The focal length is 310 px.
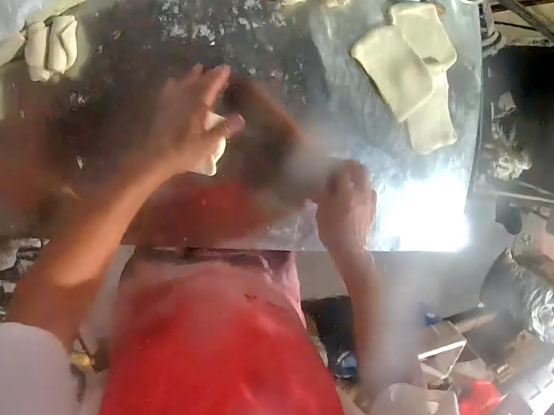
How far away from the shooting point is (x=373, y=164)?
518 mm

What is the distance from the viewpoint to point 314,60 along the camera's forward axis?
0.45 metres

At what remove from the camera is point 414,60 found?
467mm

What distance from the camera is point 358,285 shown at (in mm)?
423

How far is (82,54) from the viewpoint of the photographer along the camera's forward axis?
369mm

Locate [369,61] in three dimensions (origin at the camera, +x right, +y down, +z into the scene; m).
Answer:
(0.161, -0.246, 0.462)

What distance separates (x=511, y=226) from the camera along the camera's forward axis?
5.293 feet

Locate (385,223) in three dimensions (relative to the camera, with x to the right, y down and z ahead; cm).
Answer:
(20.6, 2.9, 56.1)

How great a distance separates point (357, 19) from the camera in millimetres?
444

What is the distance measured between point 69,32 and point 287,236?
0.49 metres

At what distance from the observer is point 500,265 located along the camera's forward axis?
1658mm

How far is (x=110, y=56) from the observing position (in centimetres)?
38.0

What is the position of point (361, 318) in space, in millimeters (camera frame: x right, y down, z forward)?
(128, 162, 424)

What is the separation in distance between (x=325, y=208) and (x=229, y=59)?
26.7 centimetres
